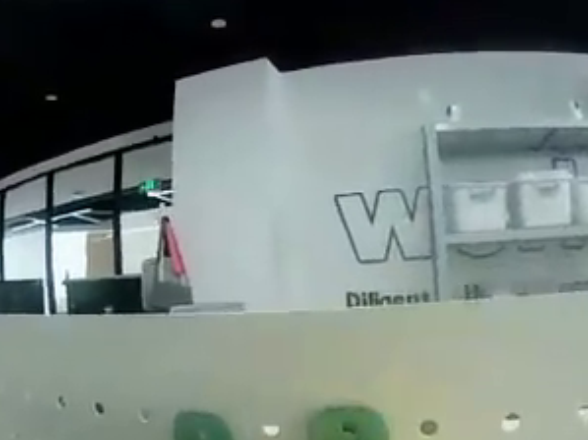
nearer to lens (point (x=83, y=142) / point (x=541, y=18)) - Point (x=541, y=18).
point (x=250, y=266) depth from viewpoint - 262 cm.
depth reading for point (x=531, y=334) - 10 cm.
